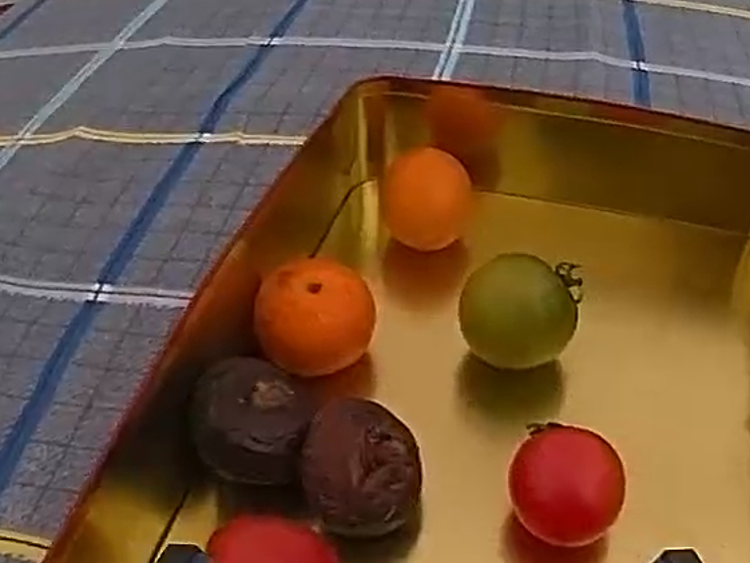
**Question:** If the red tomato near 567,475 were shoved straight toward the orange fruit near 314,312, which way would it slide in the camera's view, left or right?
**Answer:** left

**Question:** If the wrist turned the camera toward the red tomato near 567,475, would it be turning right or left?
**Answer:** right

**Question:** For a loop over y counting down from height-1 in top-left-origin pixel coordinates, which is reached first, the dark brown round fruit near 358,468 or the orange fruit near 314,312?
**Answer:** the dark brown round fruit

**Question:** Using top-left origin pixel coordinates, which of the orange fruit near 314,312 or the red tomato near 567,475 has the minimum vertical coordinate?
**Answer:** the orange fruit

